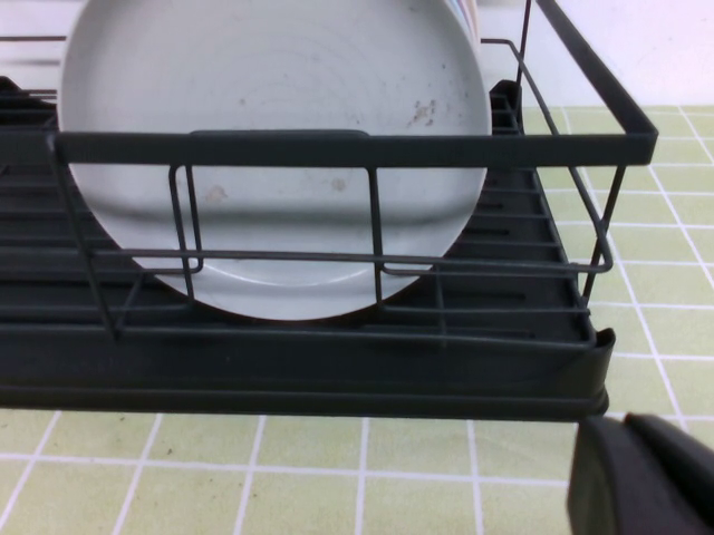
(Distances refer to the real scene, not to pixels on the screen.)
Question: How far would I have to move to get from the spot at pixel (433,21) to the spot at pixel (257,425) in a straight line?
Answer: 18.1 centimeters

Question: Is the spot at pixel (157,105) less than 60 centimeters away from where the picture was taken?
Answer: Yes

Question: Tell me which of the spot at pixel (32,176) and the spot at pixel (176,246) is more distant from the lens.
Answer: The spot at pixel (32,176)

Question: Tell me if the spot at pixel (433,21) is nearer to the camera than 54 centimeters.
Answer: Yes

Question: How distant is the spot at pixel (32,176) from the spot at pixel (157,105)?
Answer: 18.3 centimeters

